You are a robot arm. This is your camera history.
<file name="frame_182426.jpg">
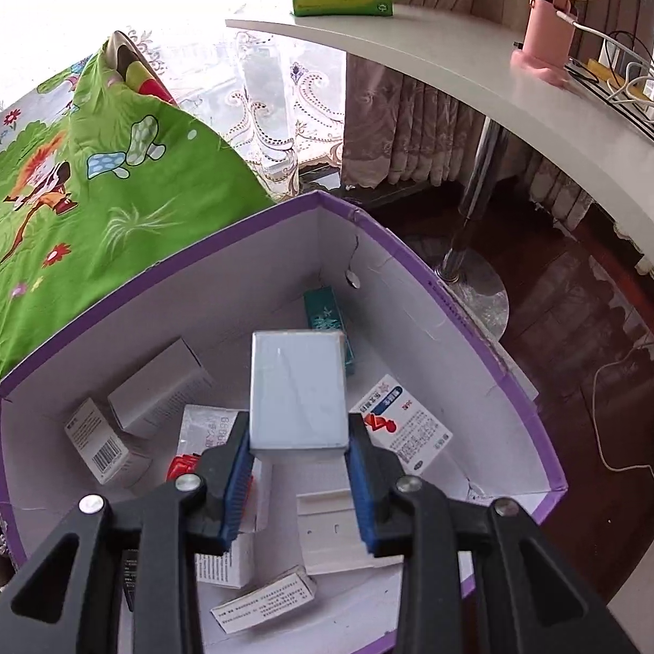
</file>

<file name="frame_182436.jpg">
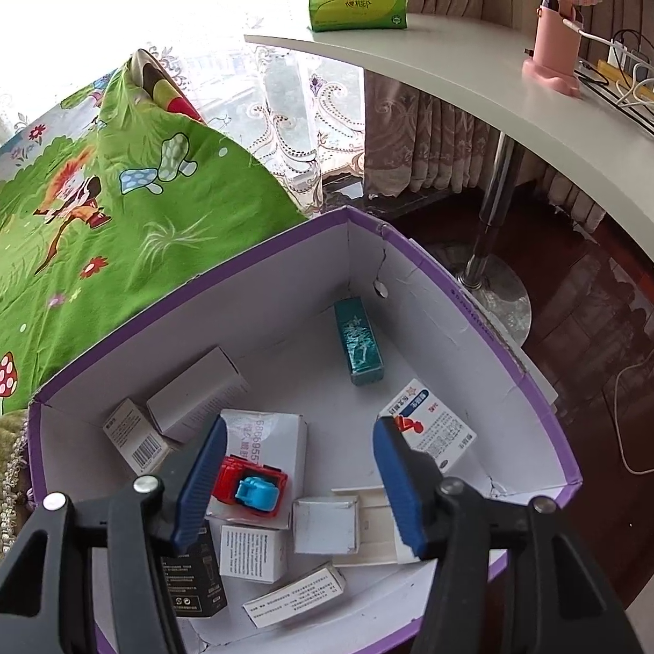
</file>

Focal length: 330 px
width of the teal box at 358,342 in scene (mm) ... 27
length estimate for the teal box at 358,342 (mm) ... 77
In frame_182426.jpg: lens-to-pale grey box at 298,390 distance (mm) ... 109
